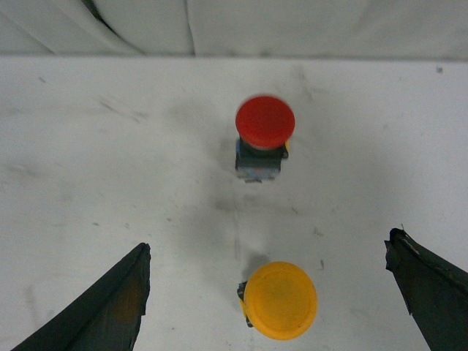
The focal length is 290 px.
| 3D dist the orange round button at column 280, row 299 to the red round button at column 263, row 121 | 105 millimeters |
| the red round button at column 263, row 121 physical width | 37 millimeters |
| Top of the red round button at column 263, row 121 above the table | 75 millimeters |
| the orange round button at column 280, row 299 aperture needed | 37 millimeters |
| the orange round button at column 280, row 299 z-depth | 148 millimeters |
